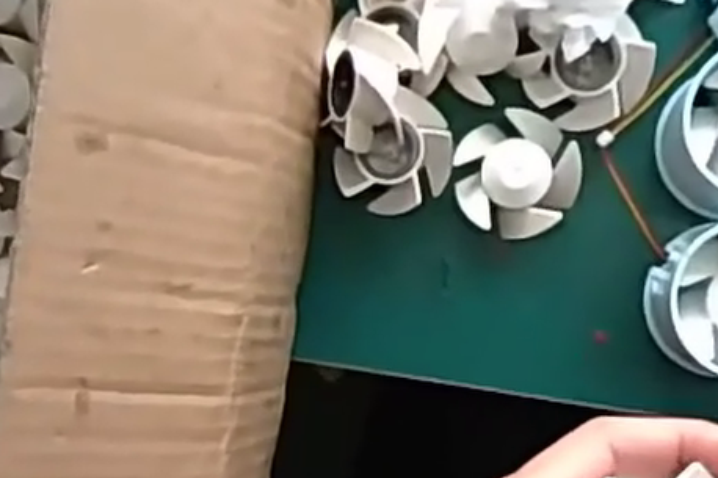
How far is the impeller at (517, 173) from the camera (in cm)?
37.0
